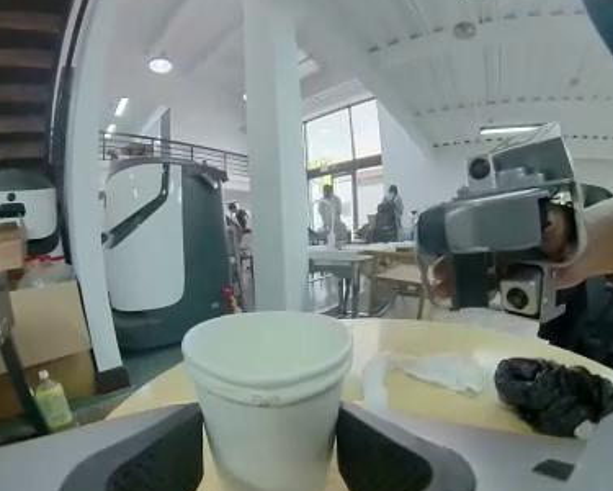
Q: Need depth of the surface at (x=278, y=396) from the camera. (in centimetres)
A: ~6.8cm
Q: Tell me the distance from the viewpoint to the surface at (x=100, y=400). (in centimetres)
A: ~63.0cm
Q: Less than 30cm between the lens and the surface at (x=74, y=333)? True or false?
A: false
Q: Distance between the surface at (x=77, y=225) and the surface at (x=125, y=115) please
(in centimetres)
A: ~684.5cm
Q: ok so the surface at (x=125, y=115) and the surface at (x=213, y=135), which one is further away from the camera in this shot
A: the surface at (x=213, y=135)
Q: Camera-to-surface at (x=77, y=225) range in centimetres?
A: ~66.6cm
Q: So how far away from us is the surface at (x=234, y=84) in this picture in centimetres?
A: ~599.1cm
Q: Using depth, how far is the surface at (x=234, y=84) from the surface at (x=278, y=396) in centimetres?
A: ~761.6cm
